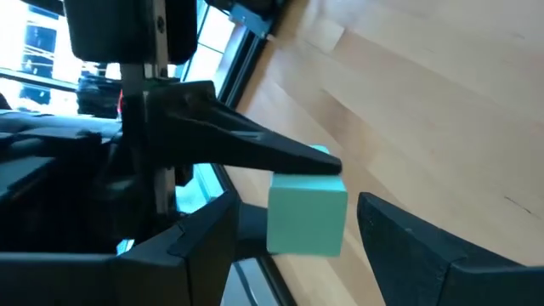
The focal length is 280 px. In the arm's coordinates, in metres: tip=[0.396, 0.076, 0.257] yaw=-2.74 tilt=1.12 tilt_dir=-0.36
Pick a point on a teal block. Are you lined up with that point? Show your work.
Teal block: pixel (306, 215)
Spot straight below the gripper: (299, 203)
Gap right in the image ≈ 0.005 m
Gap up in the image ≈ -0.004 m
Image right, in the arm's axes = (cos(yaw), sin(yaw)) = (cos(-2.74), sin(-2.74)) = (-0.920, -0.391)
Image up, in the arm's axes = (-sin(yaw), cos(yaw)) = (0.391, -0.920)
Move = gap right × image right + gap up × image up = 0.005 × (-0.920, -0.391) + (-0.004) × (0.391, -0.920) = (-0.006, 0.002) m
Target = tip + move = (0.396, 0.076) + (-0.006, 0.002) = (0.390, 0.078) m
Distance to move = √((-0.006)² + 0.002²) = 0.006 m
Lined up (within 0.02 m)? 0.006 < 0.02, so yes
